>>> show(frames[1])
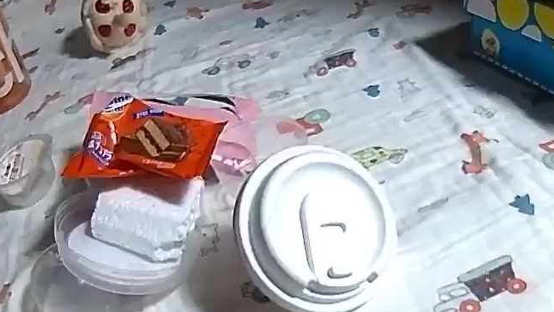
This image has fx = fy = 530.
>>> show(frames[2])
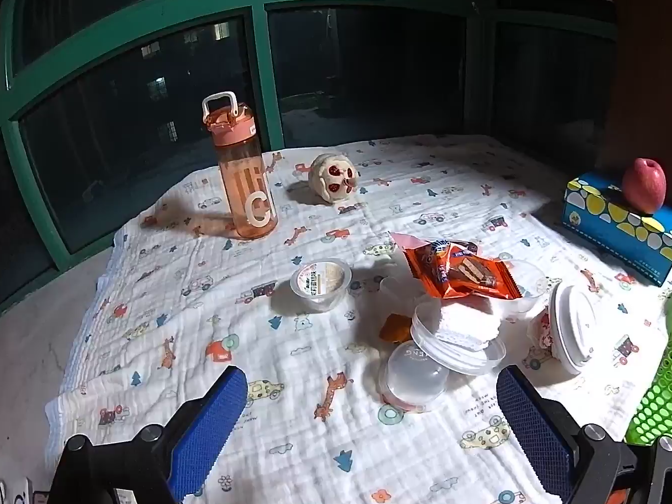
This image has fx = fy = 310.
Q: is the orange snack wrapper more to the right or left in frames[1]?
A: left
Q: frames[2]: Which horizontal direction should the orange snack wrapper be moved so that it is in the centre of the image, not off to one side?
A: left
